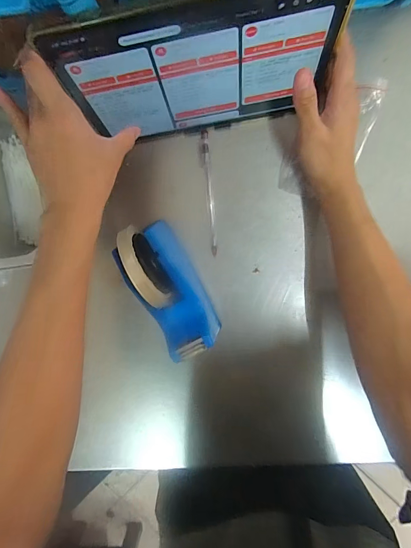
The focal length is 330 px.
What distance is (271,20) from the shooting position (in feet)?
0.852

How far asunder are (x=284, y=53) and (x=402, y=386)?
0.314m

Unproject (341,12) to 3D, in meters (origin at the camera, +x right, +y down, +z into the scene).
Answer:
(0.110, -0.213, 0.261)

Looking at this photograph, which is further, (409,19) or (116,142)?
(409,19)

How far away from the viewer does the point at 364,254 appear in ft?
1.056

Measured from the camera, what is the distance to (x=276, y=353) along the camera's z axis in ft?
1.438

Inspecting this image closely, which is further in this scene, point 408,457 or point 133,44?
point 408,457

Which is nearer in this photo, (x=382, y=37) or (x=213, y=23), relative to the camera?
(x=213, y=23)

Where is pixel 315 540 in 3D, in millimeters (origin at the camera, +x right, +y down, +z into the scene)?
(137, 332, 441)

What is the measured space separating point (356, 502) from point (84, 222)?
0.570 meters

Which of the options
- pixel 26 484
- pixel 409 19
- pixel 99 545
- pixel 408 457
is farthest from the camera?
pixel 99 545

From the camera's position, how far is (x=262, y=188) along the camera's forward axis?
16.05 inches

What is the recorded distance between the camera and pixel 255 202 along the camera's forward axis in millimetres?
412

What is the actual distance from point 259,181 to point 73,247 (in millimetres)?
237

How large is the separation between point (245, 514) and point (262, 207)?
1.434ft

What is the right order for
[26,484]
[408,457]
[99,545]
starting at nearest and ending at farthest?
1. [26,484]
2. [408,457]
3. [99,545]

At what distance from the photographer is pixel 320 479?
53.9 cm

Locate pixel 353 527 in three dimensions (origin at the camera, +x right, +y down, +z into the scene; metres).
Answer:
(0.191, 0.327, 0.457)

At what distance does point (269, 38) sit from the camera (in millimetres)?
276

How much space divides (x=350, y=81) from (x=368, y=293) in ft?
0.656

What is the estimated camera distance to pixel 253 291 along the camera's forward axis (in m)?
0.431

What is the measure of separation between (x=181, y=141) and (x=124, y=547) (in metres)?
1.651

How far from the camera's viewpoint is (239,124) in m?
0.385
